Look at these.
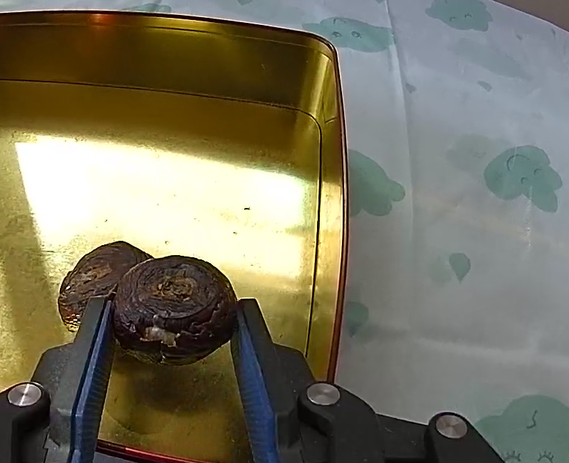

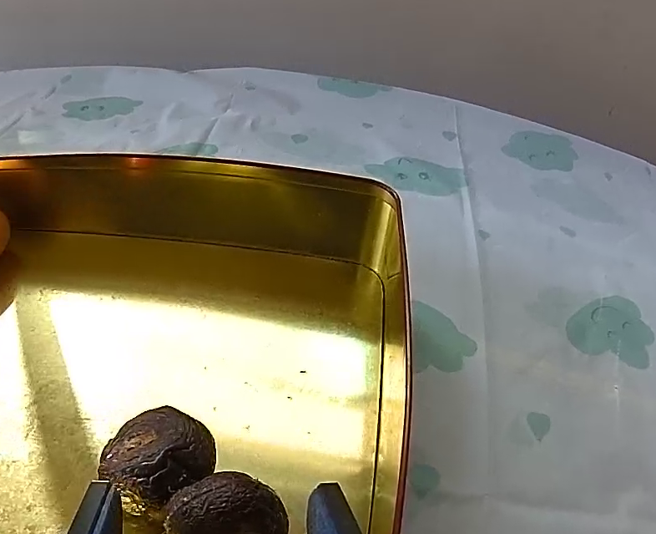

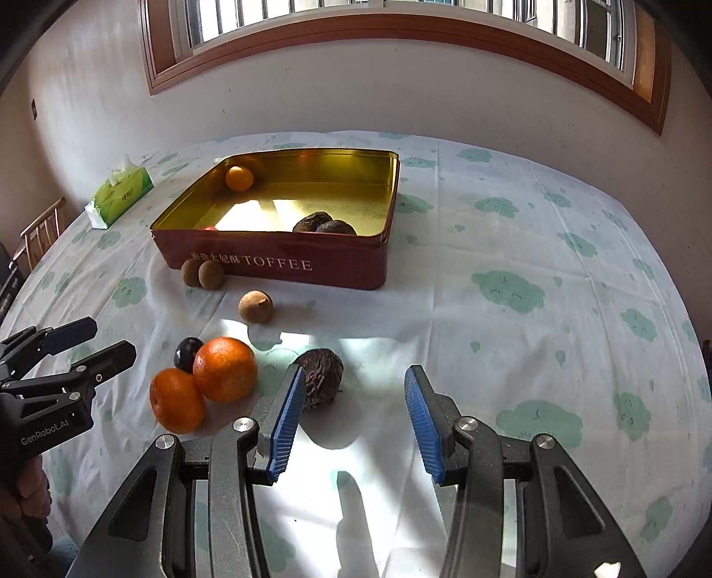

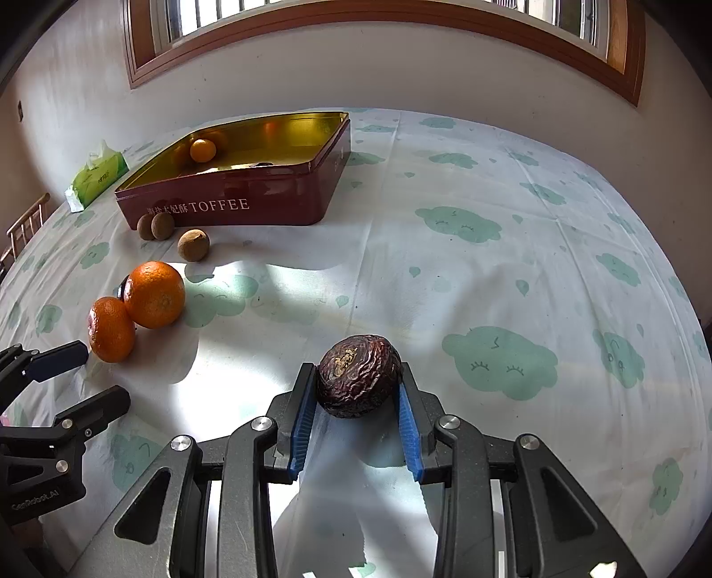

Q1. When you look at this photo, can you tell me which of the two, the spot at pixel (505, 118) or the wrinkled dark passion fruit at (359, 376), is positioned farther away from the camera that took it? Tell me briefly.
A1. Farther: the spot at pixel (505, 118)

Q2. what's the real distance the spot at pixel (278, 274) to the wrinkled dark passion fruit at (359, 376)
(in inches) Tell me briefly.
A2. Straight line: 3.9 inches.

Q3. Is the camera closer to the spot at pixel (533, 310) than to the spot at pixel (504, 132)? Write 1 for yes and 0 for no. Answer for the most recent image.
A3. 1

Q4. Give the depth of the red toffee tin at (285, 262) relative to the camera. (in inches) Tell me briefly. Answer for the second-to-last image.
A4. Roughly 8.2 inches from the viewpoint.

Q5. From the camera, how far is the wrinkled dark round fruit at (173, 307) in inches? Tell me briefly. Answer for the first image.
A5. Depth: 4.2 inches.

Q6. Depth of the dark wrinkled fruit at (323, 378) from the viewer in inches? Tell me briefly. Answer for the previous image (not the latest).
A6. It's 5.5 inches away.

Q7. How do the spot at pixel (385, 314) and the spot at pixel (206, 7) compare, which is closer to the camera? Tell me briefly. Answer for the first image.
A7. The spot at pixel (385, 314) is nearer the lens.

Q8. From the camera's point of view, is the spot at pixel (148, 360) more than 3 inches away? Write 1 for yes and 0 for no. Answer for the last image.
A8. 1

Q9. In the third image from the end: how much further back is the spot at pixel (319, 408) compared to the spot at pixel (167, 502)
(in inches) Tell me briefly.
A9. The spot at pixel (319, 408) is farther by 2.3 inches.

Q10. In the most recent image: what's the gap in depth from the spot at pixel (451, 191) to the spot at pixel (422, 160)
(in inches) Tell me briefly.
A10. Around 1.9 inches deeper.

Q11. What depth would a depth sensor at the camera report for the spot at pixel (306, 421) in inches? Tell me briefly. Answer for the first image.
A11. About 3.1 inches from the camera.

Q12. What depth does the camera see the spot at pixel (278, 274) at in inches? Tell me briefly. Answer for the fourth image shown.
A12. It's roughly 6.8 inches from the lens.

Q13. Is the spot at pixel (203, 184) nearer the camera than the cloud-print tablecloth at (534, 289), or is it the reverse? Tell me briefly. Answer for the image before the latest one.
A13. It looks like the cloud-print tablecloth at (534, 289) is nearer.

